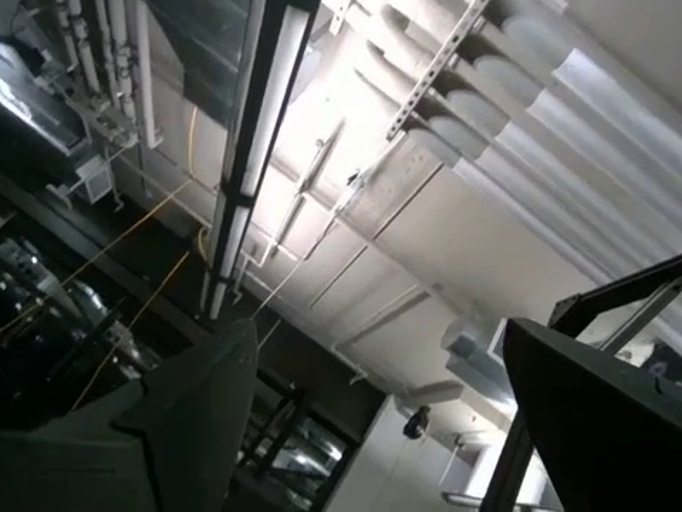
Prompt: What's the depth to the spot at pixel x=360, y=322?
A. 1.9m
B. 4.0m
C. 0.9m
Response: B

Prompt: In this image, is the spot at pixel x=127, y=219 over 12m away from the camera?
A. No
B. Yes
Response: A

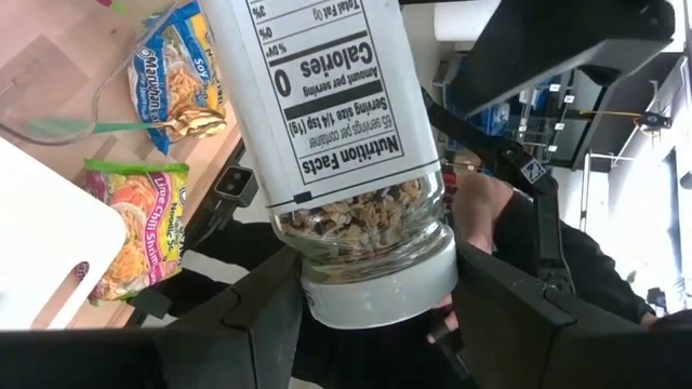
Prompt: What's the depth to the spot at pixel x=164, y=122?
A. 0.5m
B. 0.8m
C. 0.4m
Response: C

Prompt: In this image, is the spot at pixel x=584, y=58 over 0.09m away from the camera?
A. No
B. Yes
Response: B

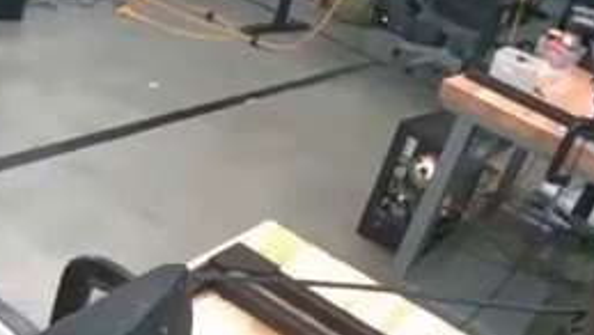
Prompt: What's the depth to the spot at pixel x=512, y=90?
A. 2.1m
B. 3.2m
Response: A

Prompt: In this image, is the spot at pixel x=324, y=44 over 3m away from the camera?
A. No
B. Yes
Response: B

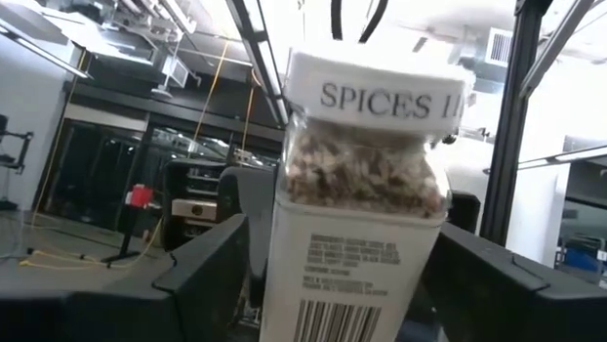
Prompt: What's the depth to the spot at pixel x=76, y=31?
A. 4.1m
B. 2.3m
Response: A

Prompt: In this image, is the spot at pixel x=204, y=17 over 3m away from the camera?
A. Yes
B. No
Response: A

